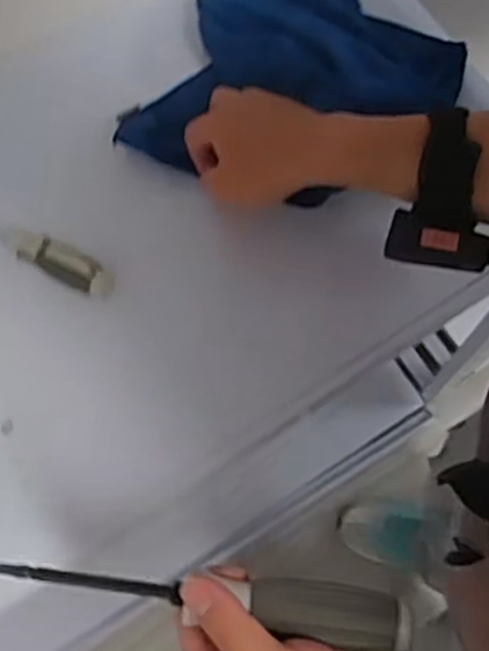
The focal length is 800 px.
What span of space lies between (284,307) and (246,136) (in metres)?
0.15

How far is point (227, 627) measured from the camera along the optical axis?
38.1 cm

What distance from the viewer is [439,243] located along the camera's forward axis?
20.88 inches

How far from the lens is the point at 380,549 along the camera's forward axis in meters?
1.41

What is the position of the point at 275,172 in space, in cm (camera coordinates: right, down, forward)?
(2.2, -11.1, 57.3)

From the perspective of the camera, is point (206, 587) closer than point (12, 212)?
Yes

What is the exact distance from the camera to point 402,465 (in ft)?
4.96

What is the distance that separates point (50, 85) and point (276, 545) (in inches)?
37.51

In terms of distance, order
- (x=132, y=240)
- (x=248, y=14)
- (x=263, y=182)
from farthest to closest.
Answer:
(x=132, y=240)
(x=248, y=14)
(x=263, y=182)

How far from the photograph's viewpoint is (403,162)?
54.1 cm

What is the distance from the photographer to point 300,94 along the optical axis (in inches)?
24.70

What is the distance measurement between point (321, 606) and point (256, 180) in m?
0.30

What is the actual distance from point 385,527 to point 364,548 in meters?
0.05

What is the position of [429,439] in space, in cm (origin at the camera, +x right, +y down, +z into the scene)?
(34.7, 21.3, 150.9)

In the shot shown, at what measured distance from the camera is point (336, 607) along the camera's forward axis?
0.40 meters

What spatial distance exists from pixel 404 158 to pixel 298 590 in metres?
0.29

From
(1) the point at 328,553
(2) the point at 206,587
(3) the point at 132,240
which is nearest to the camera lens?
(2) the point at 206,587

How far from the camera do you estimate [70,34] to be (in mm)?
736

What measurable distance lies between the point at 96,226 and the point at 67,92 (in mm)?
131

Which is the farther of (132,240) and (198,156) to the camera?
(132,240)

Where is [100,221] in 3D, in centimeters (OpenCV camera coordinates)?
(-14.3, -10.3, 80.2)

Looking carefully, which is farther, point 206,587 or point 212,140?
point 212,140

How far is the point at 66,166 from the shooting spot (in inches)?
30.75
